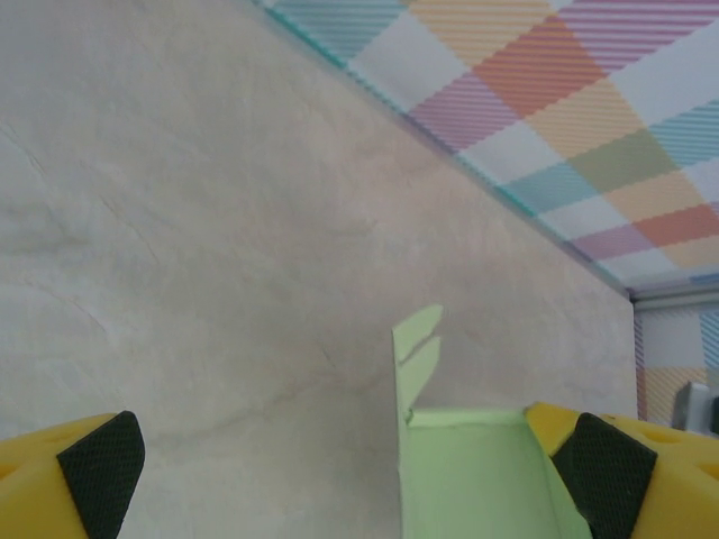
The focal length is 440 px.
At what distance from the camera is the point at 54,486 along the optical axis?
6.9 centimetres

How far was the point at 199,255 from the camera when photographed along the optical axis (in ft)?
1.015

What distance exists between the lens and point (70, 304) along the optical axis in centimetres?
25.6

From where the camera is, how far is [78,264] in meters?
0.262

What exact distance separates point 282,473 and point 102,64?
0.309 meters

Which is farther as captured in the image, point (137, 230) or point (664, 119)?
point (664, 119)

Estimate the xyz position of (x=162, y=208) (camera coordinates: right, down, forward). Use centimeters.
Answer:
(-13.0, -4.3, 29.9)

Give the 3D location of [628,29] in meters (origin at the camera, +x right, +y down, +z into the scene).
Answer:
(0.228, -0.199, 0.361)

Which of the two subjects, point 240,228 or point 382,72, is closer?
point 240,228

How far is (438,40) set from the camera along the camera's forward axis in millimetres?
401

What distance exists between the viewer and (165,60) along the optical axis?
321 mm

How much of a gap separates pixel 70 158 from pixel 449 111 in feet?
1.194

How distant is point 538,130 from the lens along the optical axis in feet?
1.580

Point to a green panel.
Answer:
(483, 472)

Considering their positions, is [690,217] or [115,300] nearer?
[115,300]

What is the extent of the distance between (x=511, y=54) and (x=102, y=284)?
386 mm

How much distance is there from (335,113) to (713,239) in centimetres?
56.6

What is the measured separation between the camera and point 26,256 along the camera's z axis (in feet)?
0.812
